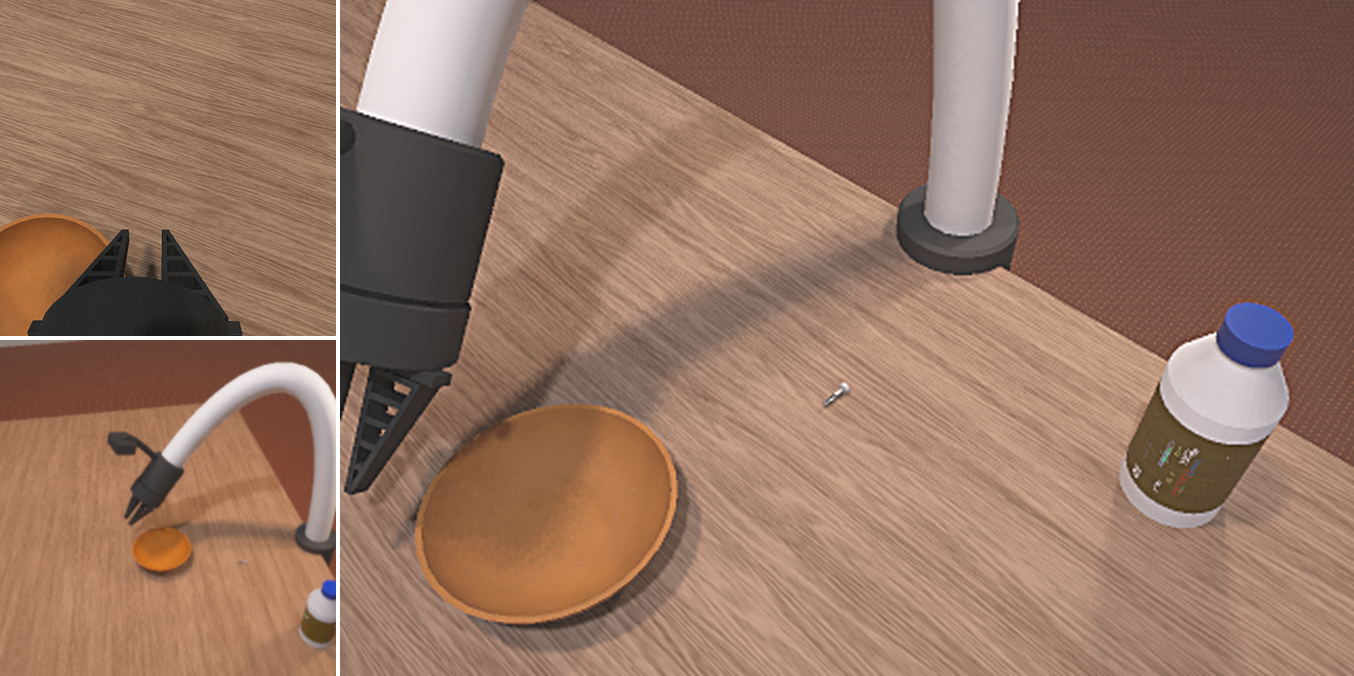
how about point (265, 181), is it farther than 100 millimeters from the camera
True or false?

True.

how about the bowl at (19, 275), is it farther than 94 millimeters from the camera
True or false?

True.

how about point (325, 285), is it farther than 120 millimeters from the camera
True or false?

True.

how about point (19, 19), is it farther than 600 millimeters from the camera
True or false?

False.

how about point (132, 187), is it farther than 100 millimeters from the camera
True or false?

True.

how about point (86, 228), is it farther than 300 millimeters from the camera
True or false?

False.

